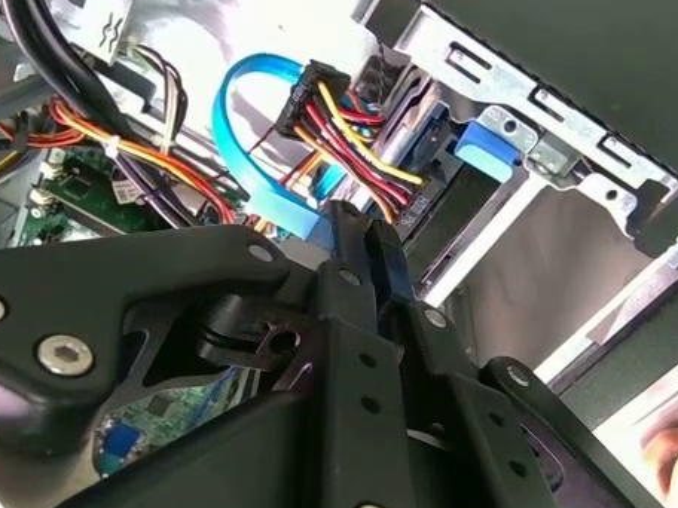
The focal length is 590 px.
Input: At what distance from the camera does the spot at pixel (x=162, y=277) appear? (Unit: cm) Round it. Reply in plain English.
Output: Seen from the camera, the spot at pixel (x=162, y=277) lies at a depth of 9 cm.
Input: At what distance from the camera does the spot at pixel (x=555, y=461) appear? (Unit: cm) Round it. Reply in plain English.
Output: Seen from the camera, the spot at pixel (x=555, y=461) lies at a depth of 11 cm.
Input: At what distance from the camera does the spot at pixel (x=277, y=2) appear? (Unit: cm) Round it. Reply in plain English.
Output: Seen from the camera, the spot at pixel (x=277, y=2) lies at a depth of 30 cm.
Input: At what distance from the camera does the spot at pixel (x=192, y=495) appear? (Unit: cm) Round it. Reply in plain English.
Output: Seen from the camera, the spot at pixel (x=192, y=495) lies at a depth of 6 cm.
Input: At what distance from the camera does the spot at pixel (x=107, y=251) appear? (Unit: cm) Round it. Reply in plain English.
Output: Seen from the camera, the spot at pixel (x=107, y=251) lies at a depth of 9 cm.
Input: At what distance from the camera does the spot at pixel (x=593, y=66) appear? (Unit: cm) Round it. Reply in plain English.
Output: Seen from the camera, the spot at pixel (x=593, y=66) lies at a depth of 14 cm.
